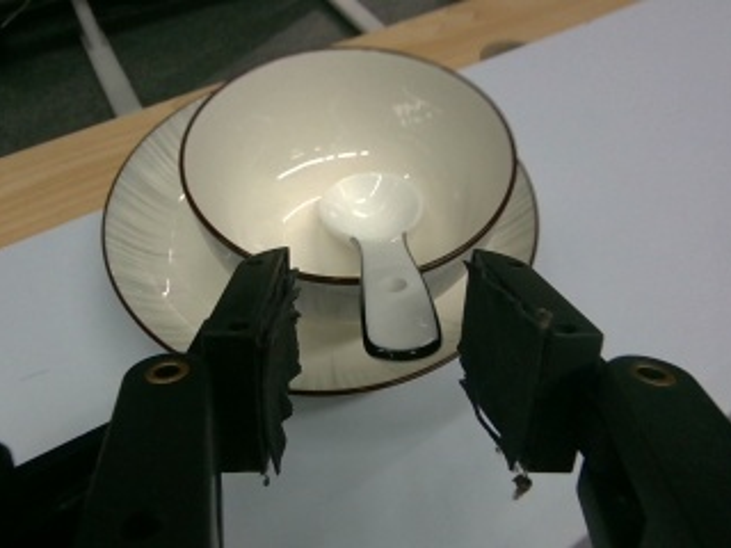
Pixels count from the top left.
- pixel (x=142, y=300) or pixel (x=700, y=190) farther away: Pixel (x=700, y=190)
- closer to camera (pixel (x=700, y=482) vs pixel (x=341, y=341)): Pixel (x=700, y=482)
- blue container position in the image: Blue container not visible
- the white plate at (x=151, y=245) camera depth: 8.1 in
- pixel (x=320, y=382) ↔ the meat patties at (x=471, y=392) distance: Not in the image
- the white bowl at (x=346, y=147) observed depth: 8.4 in
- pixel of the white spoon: (x=387, y=268)
